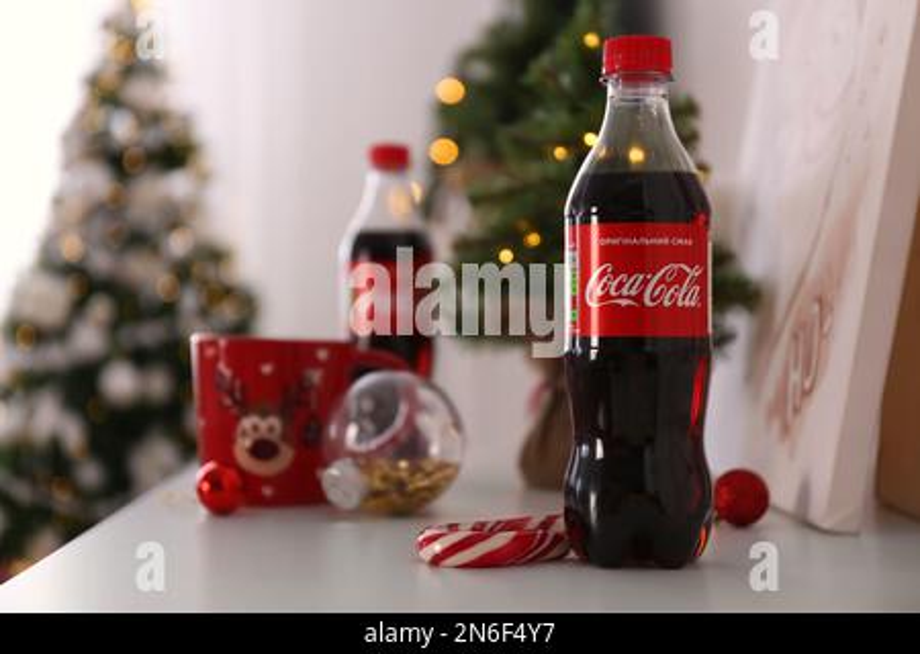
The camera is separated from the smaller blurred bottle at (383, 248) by 1.271 m.
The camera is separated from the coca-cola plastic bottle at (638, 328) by 0.888 m.
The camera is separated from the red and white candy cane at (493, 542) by 0.908 m.
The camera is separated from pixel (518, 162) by 1.174 m.
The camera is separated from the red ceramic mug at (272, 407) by 1.117 m.
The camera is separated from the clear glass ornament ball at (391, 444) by 1.068 m.
